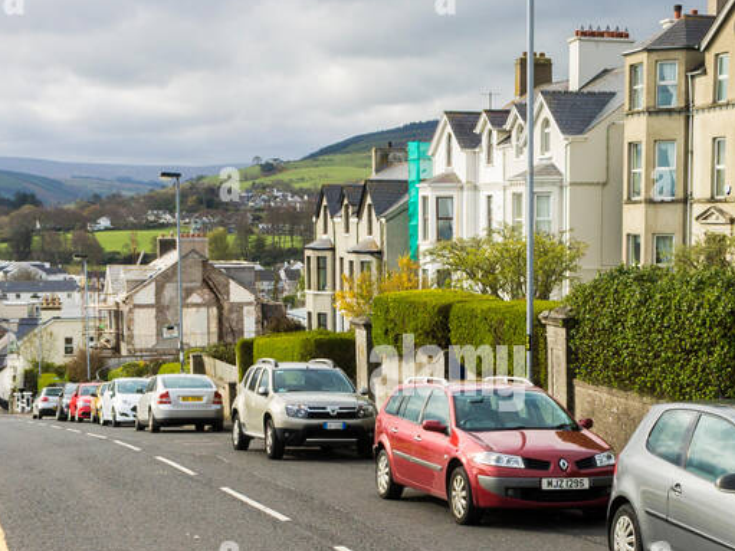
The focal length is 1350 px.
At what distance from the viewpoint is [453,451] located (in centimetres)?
1591

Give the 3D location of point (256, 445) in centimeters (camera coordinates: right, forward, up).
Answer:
(-223, 2714, -342)

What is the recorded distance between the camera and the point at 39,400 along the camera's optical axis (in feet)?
224

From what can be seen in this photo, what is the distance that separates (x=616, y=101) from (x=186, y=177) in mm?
17569

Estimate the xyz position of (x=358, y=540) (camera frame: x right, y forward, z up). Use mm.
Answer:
(-95, 14338, -2845)

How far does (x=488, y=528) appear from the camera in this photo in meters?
15.3

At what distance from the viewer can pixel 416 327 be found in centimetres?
3258

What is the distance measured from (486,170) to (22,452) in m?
34.0

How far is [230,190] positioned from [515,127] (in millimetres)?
15892

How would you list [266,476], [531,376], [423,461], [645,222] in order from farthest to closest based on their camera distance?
[645,222]
[531,376]
[266,476]
[423,461]

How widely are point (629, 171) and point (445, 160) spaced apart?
54.5 ft

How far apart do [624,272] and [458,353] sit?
8780 millimetres

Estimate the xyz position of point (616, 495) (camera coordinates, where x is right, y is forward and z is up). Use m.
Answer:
(2.32, 12.33, -2.04)

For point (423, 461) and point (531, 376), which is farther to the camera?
point (531, 376)

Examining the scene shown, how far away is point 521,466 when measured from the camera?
15.2 metres

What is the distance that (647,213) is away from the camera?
4580 centimetres

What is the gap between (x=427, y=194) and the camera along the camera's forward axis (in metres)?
60.6

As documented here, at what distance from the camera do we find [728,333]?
17462mm

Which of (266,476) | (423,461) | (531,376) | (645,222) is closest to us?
(423,461)

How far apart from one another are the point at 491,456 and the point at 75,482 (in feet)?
26.2

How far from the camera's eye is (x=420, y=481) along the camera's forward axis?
16800 millimetres
